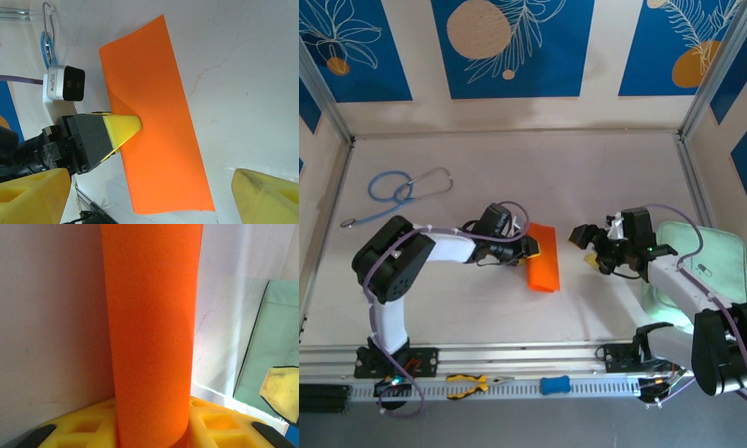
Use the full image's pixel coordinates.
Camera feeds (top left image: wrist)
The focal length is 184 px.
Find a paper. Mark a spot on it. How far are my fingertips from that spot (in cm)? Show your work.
Where the fingertips would meet: at (151, 177), depth: about 9.4 cm
Paper: at (159, 140), depth: about 21.3 cm
Ahead = object depth - fingertip depth = 21.3 - 9.4 = 11.9 cm
Right of the fingertips: about 1.1 cm
Down from the fingertips: about -0.1 cm
Distance = sqrt(ahead^2 + right^2 + down^2) = sqrt(11.9^2 + 1.1^2 + (-0.1)^2) = 12.0 cm
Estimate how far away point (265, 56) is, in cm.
11.3
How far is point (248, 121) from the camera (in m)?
0.13
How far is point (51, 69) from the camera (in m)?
0.22
